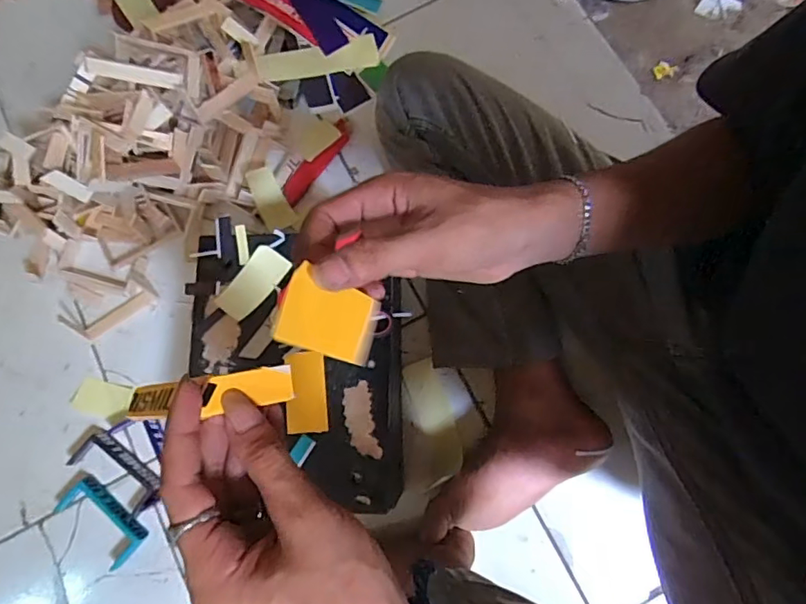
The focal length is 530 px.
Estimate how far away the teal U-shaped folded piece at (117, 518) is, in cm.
64.8
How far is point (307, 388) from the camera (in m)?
0.524
